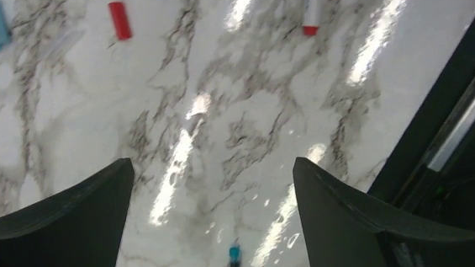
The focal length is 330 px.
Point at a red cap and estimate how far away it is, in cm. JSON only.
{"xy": [118, 10], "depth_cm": 27.6}
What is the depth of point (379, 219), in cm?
7.8
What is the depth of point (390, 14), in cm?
25.1
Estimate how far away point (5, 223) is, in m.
0.08
